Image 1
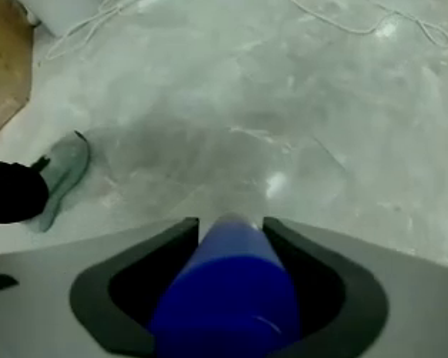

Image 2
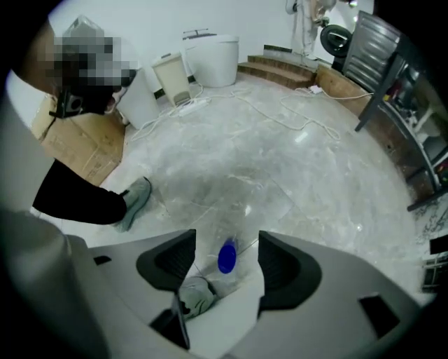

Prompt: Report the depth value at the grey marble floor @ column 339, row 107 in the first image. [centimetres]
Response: 42.1 cm

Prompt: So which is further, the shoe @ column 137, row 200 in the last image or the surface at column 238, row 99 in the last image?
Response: the surface at column 238, row 99 in the last image

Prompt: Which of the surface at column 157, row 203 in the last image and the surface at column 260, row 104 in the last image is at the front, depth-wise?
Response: the surface at column 157, row 203 in the last image

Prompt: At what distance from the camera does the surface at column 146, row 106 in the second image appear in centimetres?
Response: 59.1 cm

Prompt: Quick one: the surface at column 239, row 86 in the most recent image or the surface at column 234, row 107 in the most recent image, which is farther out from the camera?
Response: the surface at column 239, row 86 in the most recent image

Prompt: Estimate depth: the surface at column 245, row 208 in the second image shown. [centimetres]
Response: 35.8 cm

